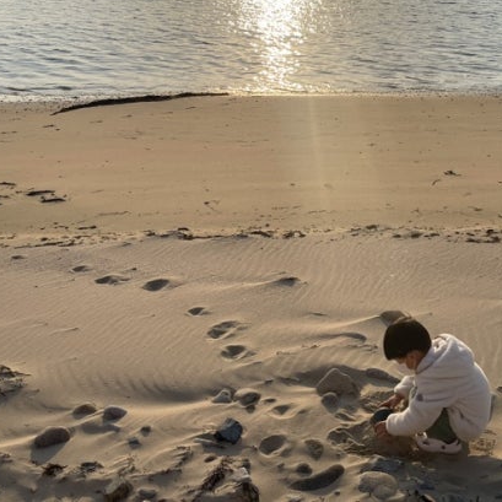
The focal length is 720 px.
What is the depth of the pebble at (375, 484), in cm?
365.6
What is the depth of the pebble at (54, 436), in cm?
405.9
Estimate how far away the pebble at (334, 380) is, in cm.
455.9
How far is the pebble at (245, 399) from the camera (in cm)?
451.2
